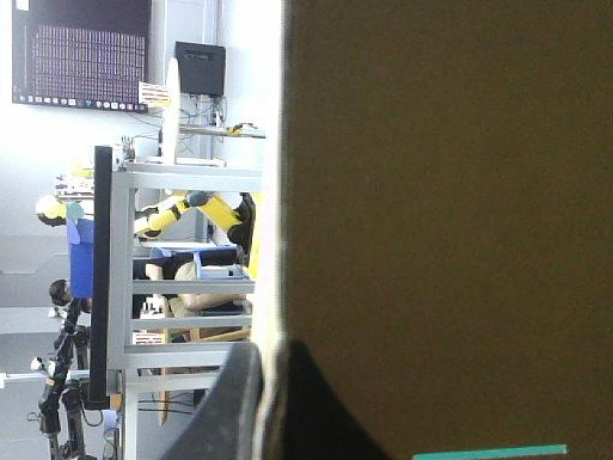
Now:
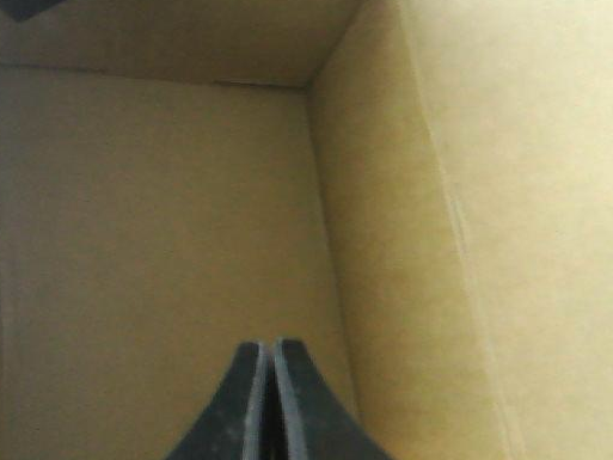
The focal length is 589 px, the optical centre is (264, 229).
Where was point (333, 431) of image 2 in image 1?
on the gripper
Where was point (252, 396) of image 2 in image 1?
on the gripper
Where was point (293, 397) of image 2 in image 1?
on the gripper
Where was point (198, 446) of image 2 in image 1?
on the gripper
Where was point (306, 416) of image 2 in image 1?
on the gripper
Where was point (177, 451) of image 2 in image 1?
on the gripper
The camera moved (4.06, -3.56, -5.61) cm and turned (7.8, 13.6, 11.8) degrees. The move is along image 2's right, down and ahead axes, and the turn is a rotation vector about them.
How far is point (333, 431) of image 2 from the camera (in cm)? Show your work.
Same point in image 1: it moves with the camera, so can't triangulate
Depth ≈ 8.2 cm
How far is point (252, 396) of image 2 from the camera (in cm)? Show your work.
Same point in image 1: it moves with the camera, so can't triangulate
Depth ≈ 9.3 cm
